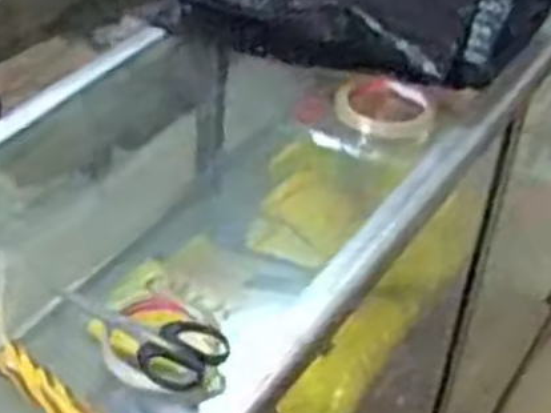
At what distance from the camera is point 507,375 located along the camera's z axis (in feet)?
7.053

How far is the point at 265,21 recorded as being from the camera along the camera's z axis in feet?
3.663

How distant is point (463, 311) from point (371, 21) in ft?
1.321

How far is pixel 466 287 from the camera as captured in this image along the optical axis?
1237 mm

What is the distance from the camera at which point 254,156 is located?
131.8 centimetres

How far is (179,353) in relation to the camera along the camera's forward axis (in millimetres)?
705

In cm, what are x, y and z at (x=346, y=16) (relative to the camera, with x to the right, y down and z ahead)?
(7.0, -18.8, 105.3)

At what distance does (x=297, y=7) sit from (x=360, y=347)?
35.2 centimetres

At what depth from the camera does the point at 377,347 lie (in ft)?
3.389

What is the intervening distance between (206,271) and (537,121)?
2.816 ft

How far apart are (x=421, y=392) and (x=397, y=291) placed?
13.70 inches

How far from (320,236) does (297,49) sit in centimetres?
19.8

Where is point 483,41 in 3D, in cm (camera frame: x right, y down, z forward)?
(19.4, -15.4, 100.8)

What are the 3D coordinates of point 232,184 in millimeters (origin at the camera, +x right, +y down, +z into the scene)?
(-55, -28, 1330)

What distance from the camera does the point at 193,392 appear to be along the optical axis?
71.0 centimetres

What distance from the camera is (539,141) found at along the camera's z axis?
1.770m

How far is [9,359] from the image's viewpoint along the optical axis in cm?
67.7

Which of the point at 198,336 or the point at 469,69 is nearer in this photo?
the point at 198,336

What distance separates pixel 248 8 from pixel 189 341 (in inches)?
20.34
